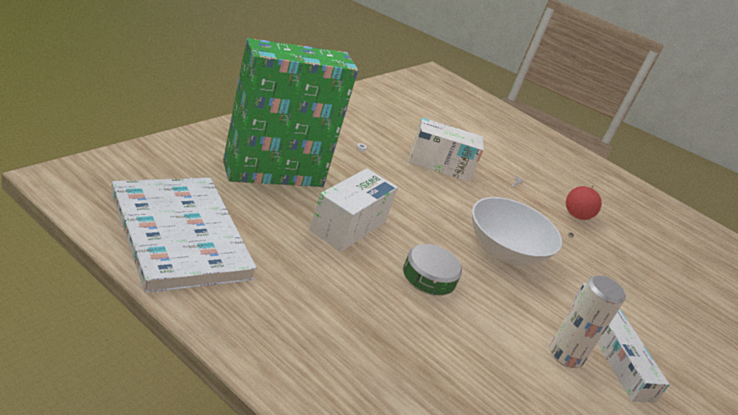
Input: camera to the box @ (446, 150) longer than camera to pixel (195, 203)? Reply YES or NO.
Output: YES
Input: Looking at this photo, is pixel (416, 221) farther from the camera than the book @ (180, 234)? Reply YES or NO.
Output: YES
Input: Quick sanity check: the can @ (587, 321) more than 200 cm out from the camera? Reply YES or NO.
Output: NO
